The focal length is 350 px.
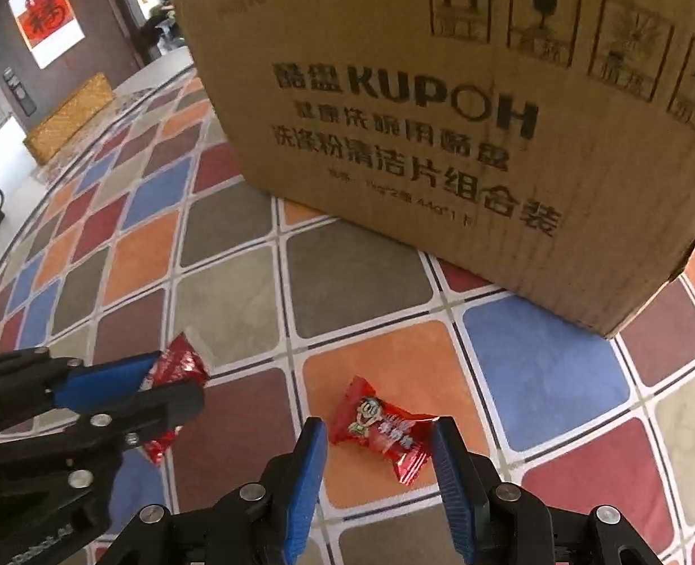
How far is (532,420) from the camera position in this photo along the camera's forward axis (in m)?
0.117

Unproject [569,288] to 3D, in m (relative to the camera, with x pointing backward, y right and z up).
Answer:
(-0.117, 0.086, 0.000)

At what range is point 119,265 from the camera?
0.227 metres

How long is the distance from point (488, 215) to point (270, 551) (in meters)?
0.124

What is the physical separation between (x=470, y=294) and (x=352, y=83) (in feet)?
0.344

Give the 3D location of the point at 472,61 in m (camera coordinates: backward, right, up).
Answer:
(-0.076, 0.031, 0.061)

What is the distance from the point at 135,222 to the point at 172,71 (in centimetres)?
57.4

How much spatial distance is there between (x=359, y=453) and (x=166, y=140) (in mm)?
379

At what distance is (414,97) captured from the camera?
0.324 ft

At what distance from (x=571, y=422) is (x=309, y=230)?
0.165 metres

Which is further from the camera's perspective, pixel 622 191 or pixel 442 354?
pixel 442 354

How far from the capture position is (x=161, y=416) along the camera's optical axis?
0.105 m

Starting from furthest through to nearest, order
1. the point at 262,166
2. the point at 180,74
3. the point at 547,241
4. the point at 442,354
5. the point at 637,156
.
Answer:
1. the point at 180,74
2. the point at 262,166
3. the point at 442,354
4. the point at 547,241
5. the point at 637,156

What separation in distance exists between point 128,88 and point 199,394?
0.940 m

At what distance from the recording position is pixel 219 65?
0.135 meters

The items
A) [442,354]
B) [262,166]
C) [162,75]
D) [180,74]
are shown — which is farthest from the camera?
[162,75]

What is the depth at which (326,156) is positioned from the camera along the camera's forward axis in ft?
0.499

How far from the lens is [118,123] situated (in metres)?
0.469

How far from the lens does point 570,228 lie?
9.7 cm

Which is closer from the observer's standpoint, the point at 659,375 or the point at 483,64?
the point at 483,64

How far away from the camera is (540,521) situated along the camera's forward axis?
0.177ft

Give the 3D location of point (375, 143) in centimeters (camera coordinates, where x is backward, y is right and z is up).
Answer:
(-12.7, 1.0, 5.4)
